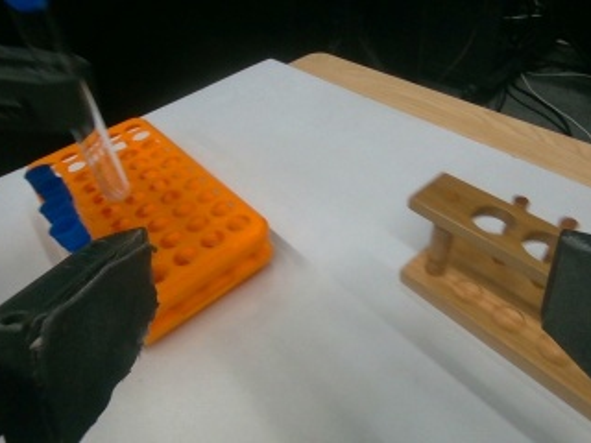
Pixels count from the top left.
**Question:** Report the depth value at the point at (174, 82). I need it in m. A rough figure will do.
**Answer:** 1.20 meters

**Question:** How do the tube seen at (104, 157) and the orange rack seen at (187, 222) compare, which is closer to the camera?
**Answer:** the tube

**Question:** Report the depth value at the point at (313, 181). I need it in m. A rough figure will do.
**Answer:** 0.40 meters

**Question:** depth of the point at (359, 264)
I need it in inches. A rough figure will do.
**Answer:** 12 inches

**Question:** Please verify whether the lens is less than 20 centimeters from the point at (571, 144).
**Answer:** no

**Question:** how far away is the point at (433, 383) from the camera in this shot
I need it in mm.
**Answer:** 244 millimeters

